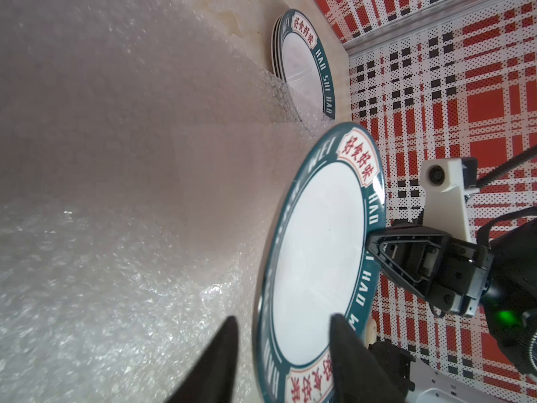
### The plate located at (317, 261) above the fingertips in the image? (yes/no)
Yes.

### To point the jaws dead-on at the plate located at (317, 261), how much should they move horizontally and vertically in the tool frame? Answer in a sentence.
The sideways and vertical offset from the gripper's axis to the plate located at (317, 261) is 2.8 cm to the right and 3.5 cm down.

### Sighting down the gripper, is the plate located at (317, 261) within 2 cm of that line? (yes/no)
No

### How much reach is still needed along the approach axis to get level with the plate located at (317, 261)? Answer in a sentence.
For the fingertips to be even with the plate located at (317, 261), the arm must advance 7.8 cm.

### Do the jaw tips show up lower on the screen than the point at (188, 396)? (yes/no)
No.

